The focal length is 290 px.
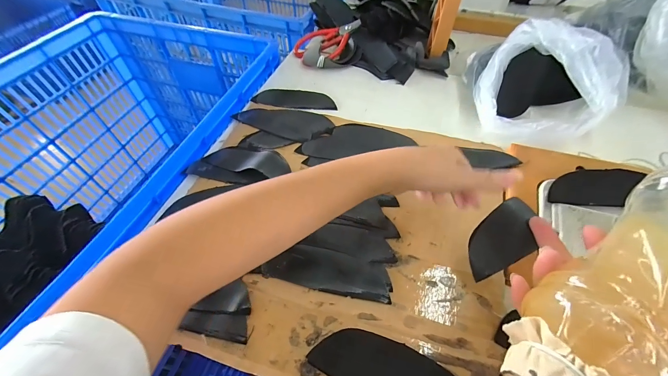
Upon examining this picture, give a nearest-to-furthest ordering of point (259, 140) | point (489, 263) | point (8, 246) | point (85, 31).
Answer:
point (489, 263) < point (259, 140) < point (8, 246) < point (85, 31)

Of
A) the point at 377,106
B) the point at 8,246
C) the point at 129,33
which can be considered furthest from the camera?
the point at 129,33

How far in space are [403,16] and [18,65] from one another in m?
0.74

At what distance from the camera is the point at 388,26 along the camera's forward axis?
1.833 feet

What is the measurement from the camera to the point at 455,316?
11.19 inches

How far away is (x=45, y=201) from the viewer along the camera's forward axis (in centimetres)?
58.3

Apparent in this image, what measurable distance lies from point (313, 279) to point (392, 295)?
8.4cm

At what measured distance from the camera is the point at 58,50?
60.8cm

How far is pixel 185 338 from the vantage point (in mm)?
273

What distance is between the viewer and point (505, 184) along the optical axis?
25.4cm

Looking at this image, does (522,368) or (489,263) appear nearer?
(522,368)

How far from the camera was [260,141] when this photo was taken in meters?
0.43

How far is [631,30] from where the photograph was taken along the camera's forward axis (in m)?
0.51

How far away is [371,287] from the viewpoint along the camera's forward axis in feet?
0.99

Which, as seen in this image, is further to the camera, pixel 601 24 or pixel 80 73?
pixel 80 73

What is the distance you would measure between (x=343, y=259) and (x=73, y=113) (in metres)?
0.75

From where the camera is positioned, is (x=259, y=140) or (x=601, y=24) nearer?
(x=259, y=140)

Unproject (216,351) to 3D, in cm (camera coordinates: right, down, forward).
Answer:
(-10.9, 15.2, 26.9)

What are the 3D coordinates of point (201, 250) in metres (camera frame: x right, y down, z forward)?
(-0.096, 0.046, 0.210)

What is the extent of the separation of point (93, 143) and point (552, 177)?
94.6cm

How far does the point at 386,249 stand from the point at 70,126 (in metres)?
0.78

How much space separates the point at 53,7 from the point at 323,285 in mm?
2379

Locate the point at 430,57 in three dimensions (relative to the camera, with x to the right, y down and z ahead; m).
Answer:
(0.189, -0.255, 0.565)
